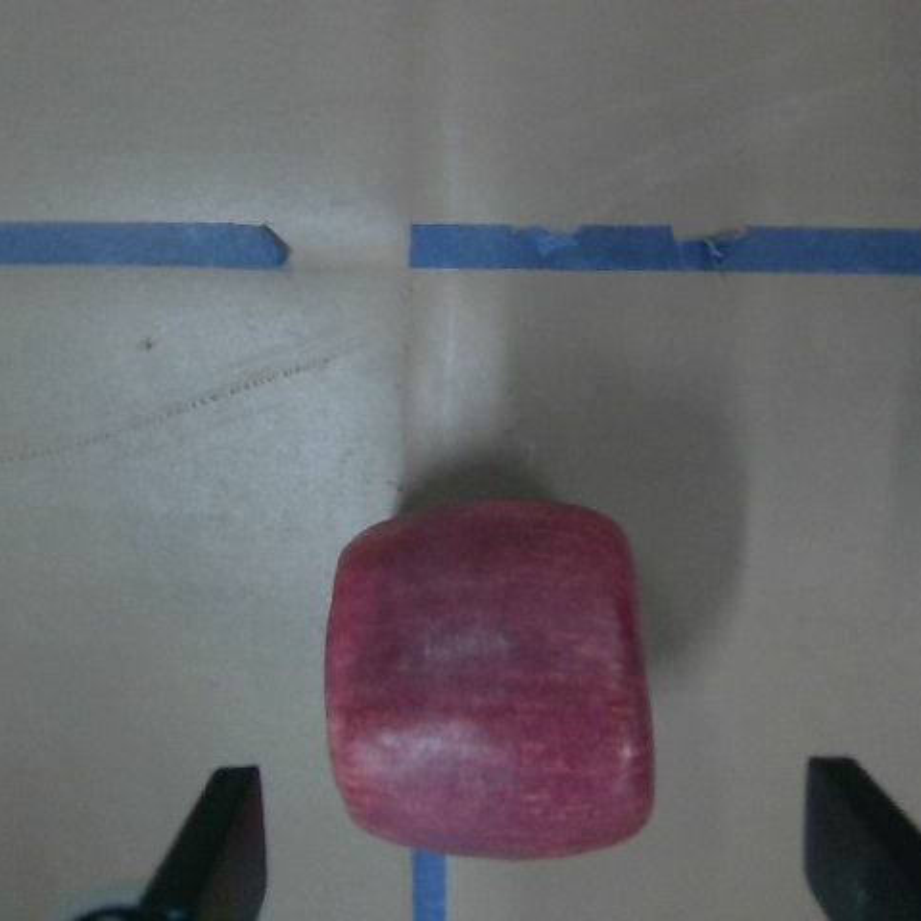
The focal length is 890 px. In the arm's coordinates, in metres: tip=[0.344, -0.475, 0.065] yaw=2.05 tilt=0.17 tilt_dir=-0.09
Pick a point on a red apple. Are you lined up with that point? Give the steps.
Red apple: pixel (490, 708)
Spot straight below the gripper: (528, 772)
Offset right in the image ≈ -0.007 m
Offset up in the image ≈ 0.011 m
Image right, in the arm's axes = (cos(yaw), sin(yaw)) = (cos(2.05), sin(2.05)) = (-0.461, 0.887)
Image up, in the arm's axes = (-sin(yaw), cos(yaw)) = (-0.887, -0.461)
Move = offset right * image right + offset up * image up = -0.007 * (-0.461, 0.887) + 0.011 * (-0.887, -0.461) = (-0.007, -0.011) m
Goal = tip + move = (0.344, -0.475) + (-0.007, -0.011) = (0.337, -0.486) m
Distance to move = sqrt((-0.007)^2 + (-0.011)^2) = 0.013 m
Lined up (within 0.02 m)? 0.013 < 0.02, so yes
